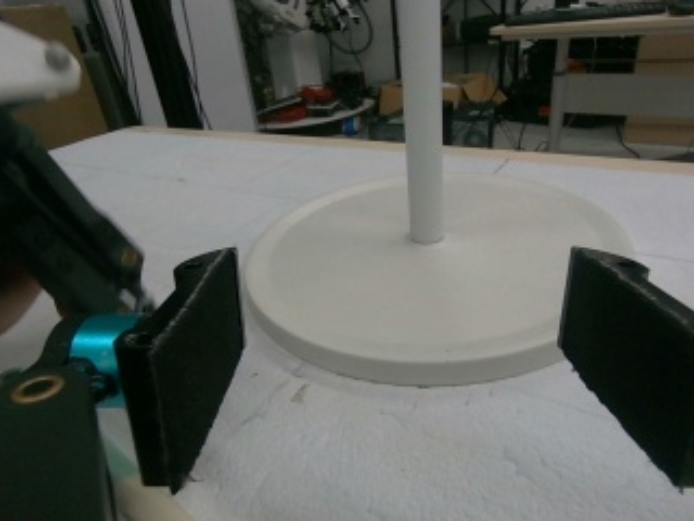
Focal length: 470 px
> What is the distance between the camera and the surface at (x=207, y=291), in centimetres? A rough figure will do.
9 centimetres
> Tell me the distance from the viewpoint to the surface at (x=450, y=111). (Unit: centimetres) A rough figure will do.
184 centimetres
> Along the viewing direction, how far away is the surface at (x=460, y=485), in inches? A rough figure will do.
6 inches
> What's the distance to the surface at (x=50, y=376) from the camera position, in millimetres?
65 millimetres
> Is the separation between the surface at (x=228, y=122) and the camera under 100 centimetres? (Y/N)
N
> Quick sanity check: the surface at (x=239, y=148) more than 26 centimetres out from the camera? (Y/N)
Y
